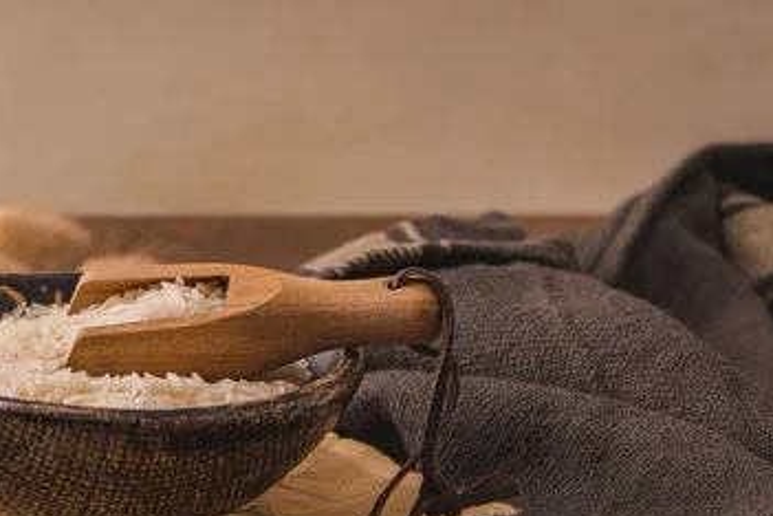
Comparing the wooden scoop with the spot at pixel (x=575, y=146), the object at greater depth is the spot at pixel (x=575, y=146).
In camera coordinates, the dark brown bowl has a depth of 641 mm.
In this photo, of the spot at pixel (x=133, y=514) and the spot at pixel (x=434, y=84), the one closer to the camera is the spot at pixel (x=133, y=514).
The dark brown bowl @ (x=73, y=446) lies at a distance from the wooden scoop @ (x=249, y=320) of about 63 mm.
The distance between the lens and the spot at pixel (x=628, y=334) is 763 mm.
